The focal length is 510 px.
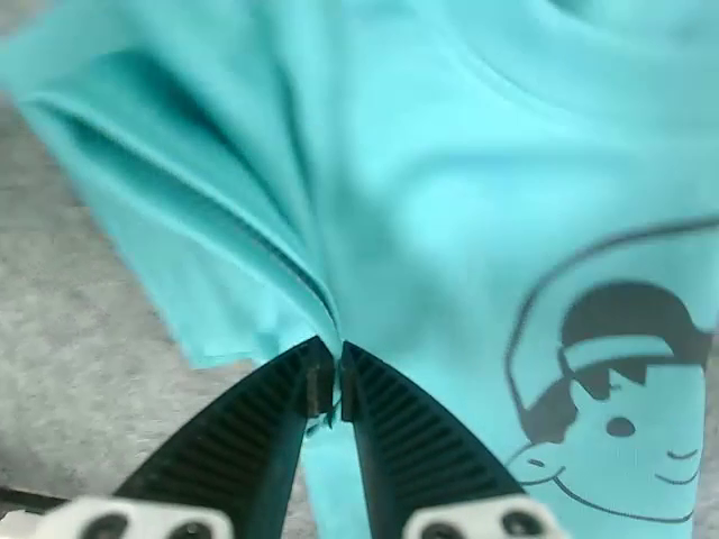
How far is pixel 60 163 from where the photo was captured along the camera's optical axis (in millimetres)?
158

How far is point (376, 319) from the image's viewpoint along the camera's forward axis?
16.8 centimetres

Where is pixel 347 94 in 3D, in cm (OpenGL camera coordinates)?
(-0.6, 4.6, -13.4)

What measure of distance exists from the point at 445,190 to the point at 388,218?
0.02 m

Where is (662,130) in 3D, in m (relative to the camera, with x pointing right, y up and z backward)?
(0.078, 0.037, -0.135)

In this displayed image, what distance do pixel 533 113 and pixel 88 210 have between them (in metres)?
0.14

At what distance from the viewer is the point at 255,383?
111 millimetres

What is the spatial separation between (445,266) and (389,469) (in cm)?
8.1

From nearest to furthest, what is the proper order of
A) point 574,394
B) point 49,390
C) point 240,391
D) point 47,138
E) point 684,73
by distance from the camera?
1. point 240,391
2. point 684,73
3. point 47,138
4. point 574,394
5. point 49,390

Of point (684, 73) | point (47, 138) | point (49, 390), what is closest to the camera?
point (684, 73)

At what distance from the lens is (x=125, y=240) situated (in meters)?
0.17

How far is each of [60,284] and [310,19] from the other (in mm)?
129

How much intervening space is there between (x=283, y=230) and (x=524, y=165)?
7.0cm

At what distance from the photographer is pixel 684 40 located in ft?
0.41

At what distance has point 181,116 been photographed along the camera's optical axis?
0.433ft

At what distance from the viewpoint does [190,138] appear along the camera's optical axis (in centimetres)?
13.3

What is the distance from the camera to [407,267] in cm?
15.9

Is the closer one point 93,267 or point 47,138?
point 47,138

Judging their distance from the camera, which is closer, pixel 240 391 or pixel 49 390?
pixel 240 391

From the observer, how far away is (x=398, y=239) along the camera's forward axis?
15.5 cm

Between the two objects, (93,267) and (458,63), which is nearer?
(458,63)

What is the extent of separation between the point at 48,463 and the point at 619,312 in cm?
24.7

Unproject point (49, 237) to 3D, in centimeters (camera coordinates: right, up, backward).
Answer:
(-10.8, 1.1, -17.2)
